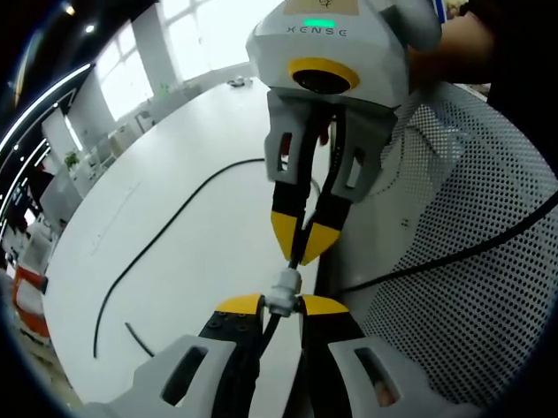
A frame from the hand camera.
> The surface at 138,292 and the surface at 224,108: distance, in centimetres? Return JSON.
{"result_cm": 88.1}
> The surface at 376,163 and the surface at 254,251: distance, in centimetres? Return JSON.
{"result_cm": 21.0}
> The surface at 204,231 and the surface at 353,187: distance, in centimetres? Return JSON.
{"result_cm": 26.7}
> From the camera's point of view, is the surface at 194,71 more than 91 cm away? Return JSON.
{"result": true}
